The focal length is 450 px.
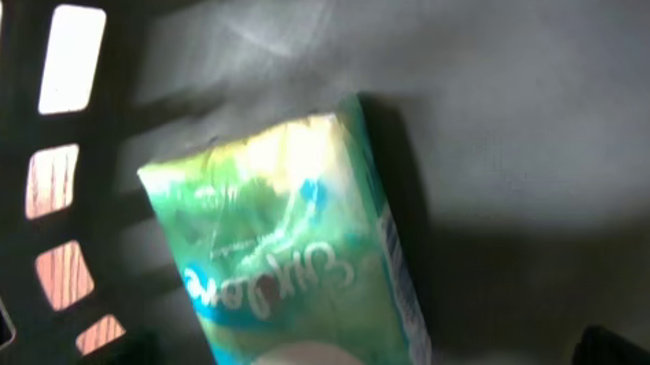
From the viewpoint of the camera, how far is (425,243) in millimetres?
116

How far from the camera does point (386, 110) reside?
11.0cm

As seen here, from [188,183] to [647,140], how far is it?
4.07 inches

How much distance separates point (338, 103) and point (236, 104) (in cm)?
2.8

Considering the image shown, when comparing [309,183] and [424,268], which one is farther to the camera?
[424,268]

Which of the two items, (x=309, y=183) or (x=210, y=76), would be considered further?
(x=210, y=76)

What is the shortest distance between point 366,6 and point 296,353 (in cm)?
8.4

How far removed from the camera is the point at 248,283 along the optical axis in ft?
0.34

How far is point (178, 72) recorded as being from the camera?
122 mm

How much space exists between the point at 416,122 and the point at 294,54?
3.5cm

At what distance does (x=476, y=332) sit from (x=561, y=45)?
76 mm

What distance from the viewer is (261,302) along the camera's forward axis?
4.10 inches

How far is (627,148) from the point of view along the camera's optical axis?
0.313 feet

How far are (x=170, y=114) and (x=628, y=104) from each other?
0.11 meters

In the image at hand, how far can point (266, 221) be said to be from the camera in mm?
98

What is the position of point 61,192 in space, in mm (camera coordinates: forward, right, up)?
(127, -71, -3)

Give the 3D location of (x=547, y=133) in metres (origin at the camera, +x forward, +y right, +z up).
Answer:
(0.100, 0.052, 0.011)

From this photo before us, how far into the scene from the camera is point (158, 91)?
0.12m

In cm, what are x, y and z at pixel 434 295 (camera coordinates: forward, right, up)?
(11.9, 3.0, -3.1)

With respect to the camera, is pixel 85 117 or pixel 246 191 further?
pixel 85 117

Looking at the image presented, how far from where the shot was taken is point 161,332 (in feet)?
0.47
